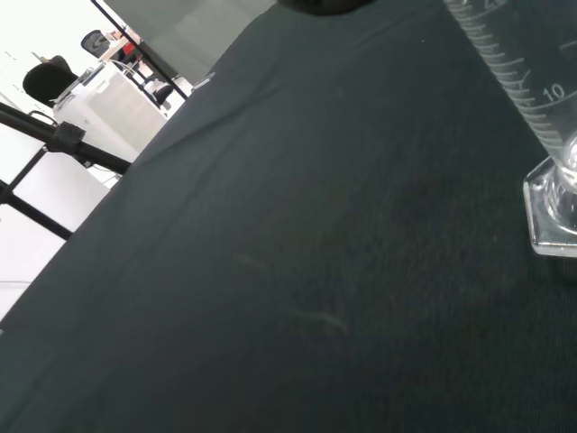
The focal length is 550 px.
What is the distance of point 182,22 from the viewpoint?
2.29 m

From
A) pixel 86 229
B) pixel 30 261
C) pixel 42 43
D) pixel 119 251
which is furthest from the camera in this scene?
pixel 42 43

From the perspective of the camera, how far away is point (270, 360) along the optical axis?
8.75 inches

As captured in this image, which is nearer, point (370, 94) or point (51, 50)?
point (370, 94)

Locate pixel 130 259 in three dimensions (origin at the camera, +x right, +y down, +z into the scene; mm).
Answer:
(-127, 33, 436)

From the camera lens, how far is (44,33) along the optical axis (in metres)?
7.58

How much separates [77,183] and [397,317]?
2.71 meters

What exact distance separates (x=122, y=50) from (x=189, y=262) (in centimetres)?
814.8

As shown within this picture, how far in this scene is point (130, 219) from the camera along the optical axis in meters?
0.52

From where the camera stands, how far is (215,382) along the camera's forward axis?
0.24 m

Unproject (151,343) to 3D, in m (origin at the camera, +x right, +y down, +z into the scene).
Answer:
(-0.077, 0.070, 0.305)

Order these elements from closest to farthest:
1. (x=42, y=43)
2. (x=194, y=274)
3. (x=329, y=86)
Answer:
(x=194, y=274) < (x=329, y=86) < (x=42, y=43)

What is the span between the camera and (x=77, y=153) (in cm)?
71.3

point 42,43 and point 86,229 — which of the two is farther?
point 42,43

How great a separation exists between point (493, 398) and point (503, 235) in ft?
0.19

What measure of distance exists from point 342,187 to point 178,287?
122 mm

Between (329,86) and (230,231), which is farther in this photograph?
(329,86)

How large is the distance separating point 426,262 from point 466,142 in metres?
0.07

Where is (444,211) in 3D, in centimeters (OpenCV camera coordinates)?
(5.9, -0.2, 21.4)

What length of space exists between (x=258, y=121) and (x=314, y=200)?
0.626 ft

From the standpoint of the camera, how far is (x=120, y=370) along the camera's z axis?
12.12 inches

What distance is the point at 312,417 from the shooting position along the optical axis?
0.19 m

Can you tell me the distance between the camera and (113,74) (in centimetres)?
274.8
